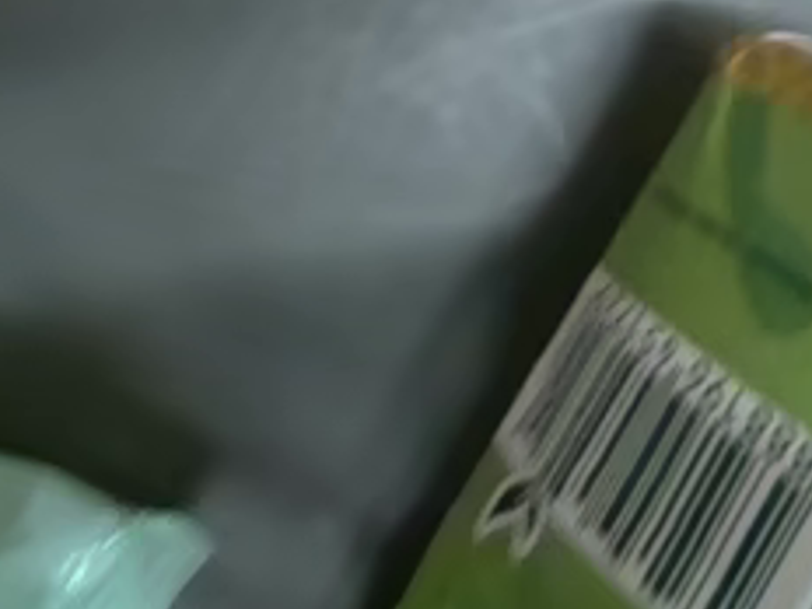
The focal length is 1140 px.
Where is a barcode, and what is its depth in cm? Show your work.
Pixel: (705, 502)
Edge pixels: (608, 574), (746, 390)
Apparent size = sqrt((746 - 608)**2 + (574 - 390)**2) = 230 px
Actual size ~ 1.7 cm
Distance from the camera = focal length * actual size / apparent size = 1140 * 1.7 / 230 = 8.4 cm
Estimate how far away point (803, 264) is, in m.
0.081
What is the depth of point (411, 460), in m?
0.125
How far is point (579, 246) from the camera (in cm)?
12.1
